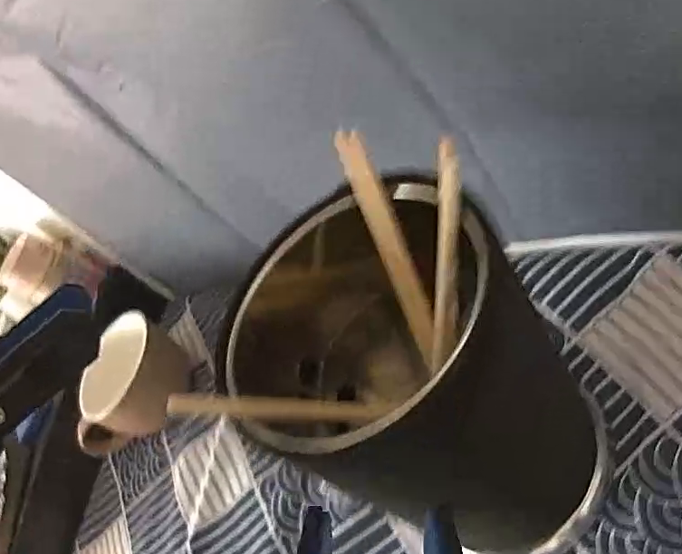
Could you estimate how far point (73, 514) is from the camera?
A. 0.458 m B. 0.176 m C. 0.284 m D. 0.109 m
A
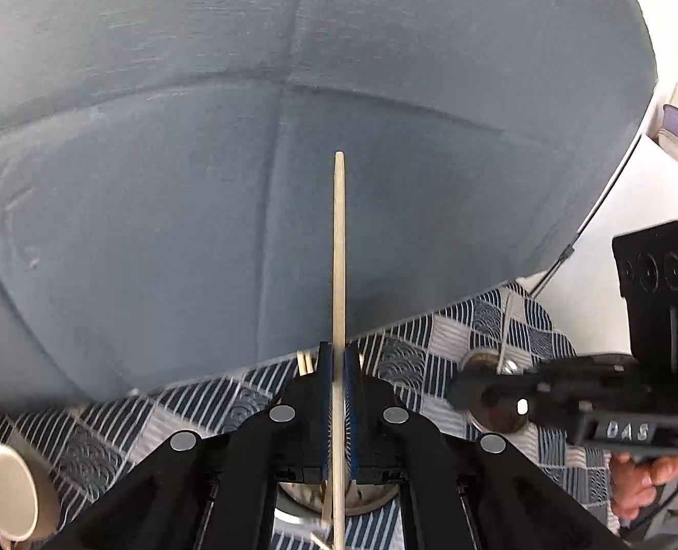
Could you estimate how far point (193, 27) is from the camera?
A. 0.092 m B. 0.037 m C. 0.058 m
A
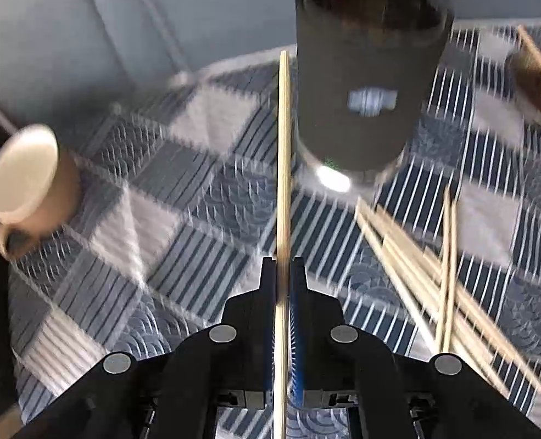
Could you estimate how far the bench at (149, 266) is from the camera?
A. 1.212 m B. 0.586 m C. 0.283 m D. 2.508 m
C
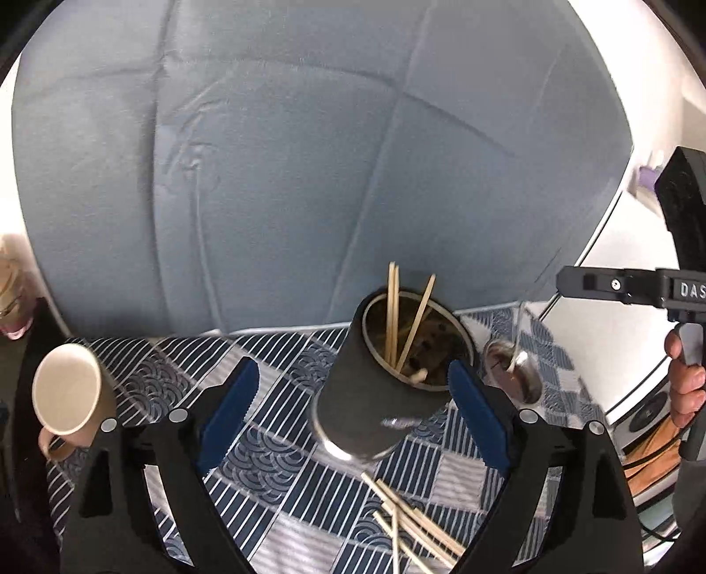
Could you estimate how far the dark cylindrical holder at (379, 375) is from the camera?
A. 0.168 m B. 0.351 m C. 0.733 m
A
